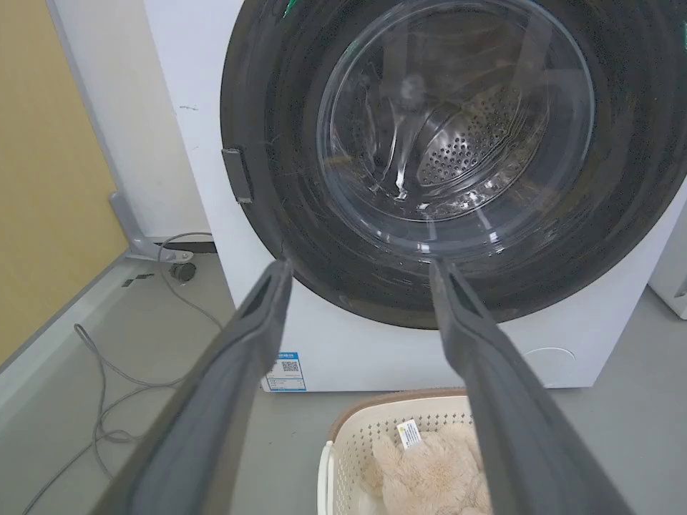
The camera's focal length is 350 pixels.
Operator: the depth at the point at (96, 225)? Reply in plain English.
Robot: In camera coordinates, the point at (96, 225) has a depth of 94.1 centimetres.
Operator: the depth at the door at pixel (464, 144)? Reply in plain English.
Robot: In camera coordinates, the door at pixel (464, 144) has a depth of 43.0 centimetres.
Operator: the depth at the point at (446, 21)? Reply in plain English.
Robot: In camera coordinates, the point at (446, 21) has a depth of 33.7 centimetres.
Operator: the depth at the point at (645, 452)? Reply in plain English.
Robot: In camera coordinates, the point at (645, 452) has a depth of 52.0 centimetres.
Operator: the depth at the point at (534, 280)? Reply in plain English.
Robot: In camera coordinates, the point at (534, 280) has a depth of 42.5 centimetres.
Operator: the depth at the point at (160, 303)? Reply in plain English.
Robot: In camera coordinates, the point at (160, 303) has a depth of 96.4 centimetres.
